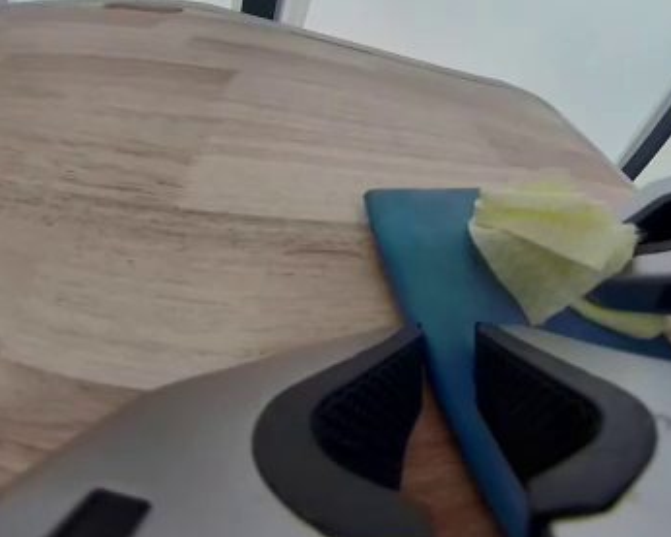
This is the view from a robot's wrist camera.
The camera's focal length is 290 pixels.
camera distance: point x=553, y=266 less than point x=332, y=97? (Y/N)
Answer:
Y
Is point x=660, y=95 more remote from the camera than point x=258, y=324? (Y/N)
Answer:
Y
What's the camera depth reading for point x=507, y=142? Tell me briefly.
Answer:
Approximately 24.1 cm.
